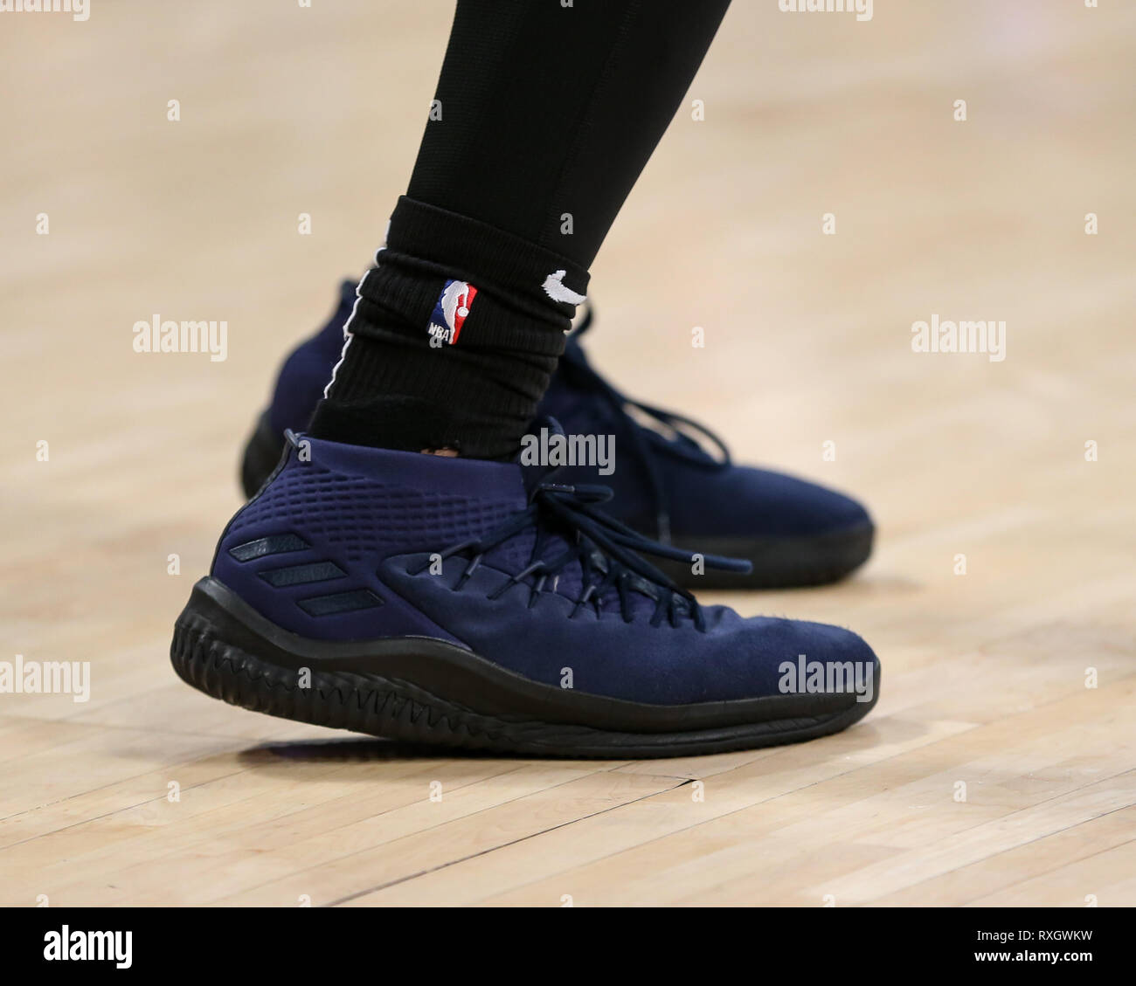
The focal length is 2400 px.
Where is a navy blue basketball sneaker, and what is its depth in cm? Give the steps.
Location: (495, 619)
Opposite edges: (216, 568), (875, 693)
Apparent size = √((875 − 216)² + (693 − 568)²) = 671 px
True size ≈ 31.4 cm
Distance = focal length × true size ÷ apparent size = 2400 × 31.4 ÷ 671 = 112.3 cm
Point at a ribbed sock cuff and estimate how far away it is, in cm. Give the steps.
Location: (485, 261)
Opposite edges: (392, 225), (583, 298)
Apparent size = √((583 − 392)² + (298 − 225)²) = 204 px
True size ≈ 9.3 cm
Distance = focal length × true size ÷ apparent size = 2400 × 9.3 ÷ 204 = 109.4 cm
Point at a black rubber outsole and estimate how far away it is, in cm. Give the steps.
Location: (472, 692)
Opposite edges: (170, 652), (863, 714)
Apparent size = √((863 − 170)² + (714 − 652)²) = 696 px
True size ≈ 32.3 cm
Distance = focal length × true size ÷ apparent size = 2400 × 32.3 ÷ 696 = 111.4 cm
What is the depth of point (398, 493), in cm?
111.5
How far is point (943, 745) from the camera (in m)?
1.143
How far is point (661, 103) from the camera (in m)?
1.102
